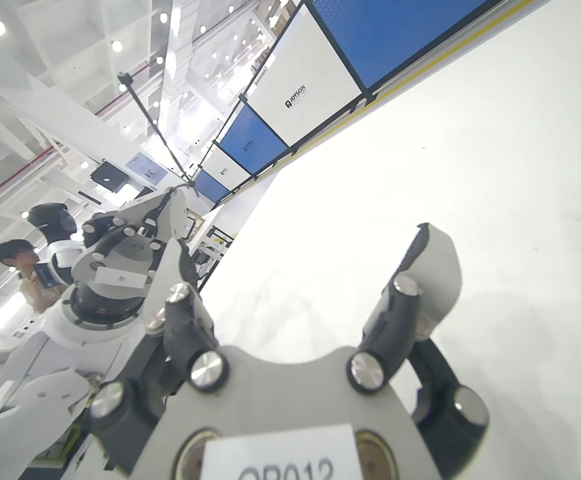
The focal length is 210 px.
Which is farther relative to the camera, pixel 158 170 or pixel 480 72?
pixel 158 170

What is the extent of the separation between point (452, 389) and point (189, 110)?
19.937 feet

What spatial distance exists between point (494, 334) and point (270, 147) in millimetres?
3151

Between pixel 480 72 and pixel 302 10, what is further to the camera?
pixel 302 10

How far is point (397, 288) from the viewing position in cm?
7.2

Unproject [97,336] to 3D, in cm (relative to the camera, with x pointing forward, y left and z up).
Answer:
(23.3, 19.5, -9.7)

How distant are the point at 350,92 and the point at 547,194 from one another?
238.0 cm

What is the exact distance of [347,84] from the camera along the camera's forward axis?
1.89m

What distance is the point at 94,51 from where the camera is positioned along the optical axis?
9.801 ft

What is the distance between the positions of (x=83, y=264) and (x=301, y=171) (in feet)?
1.57

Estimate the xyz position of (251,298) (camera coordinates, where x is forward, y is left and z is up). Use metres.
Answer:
(0.397, 0.070, -0.107)

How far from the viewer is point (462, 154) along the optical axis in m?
0.21

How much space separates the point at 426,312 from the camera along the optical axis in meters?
0.07

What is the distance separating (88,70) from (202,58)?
6.956ft

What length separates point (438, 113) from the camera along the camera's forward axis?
0.914 feet

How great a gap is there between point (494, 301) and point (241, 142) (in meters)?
3.38

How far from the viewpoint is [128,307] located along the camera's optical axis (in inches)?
9.39

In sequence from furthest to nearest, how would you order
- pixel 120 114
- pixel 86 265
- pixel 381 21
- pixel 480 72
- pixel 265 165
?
pixel 120 114, pixel 265 165, pixel 381 21, pixel 480 72, pixel 86 265

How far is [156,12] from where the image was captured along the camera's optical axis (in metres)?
3.22

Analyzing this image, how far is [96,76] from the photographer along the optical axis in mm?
3284

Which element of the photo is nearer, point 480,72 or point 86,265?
point 86,265

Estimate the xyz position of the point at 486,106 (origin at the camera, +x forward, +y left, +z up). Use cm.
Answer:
(22.0, -24.1, 16.4)

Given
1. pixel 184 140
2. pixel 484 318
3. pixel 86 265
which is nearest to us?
pixel 484 318
